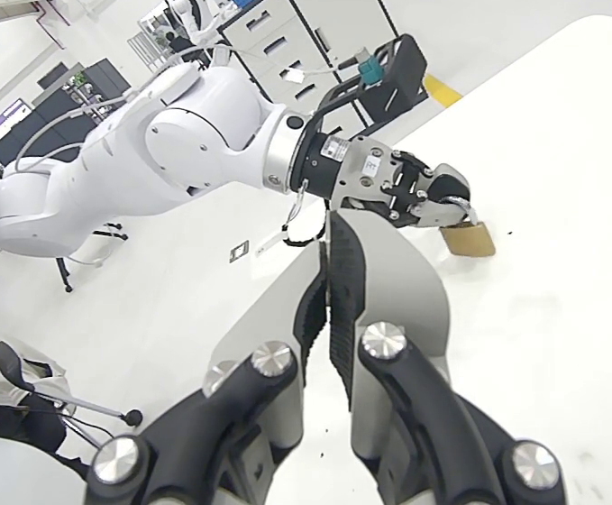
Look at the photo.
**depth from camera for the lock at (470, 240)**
The camera is 0.391m from the lock at (470, 240).

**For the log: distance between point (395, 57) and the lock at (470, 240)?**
That's roughly 0.179m.

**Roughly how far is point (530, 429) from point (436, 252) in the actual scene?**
Just about 0.200m.

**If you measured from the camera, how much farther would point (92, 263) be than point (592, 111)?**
Approximately 3.530m.

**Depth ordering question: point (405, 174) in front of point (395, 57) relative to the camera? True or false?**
false

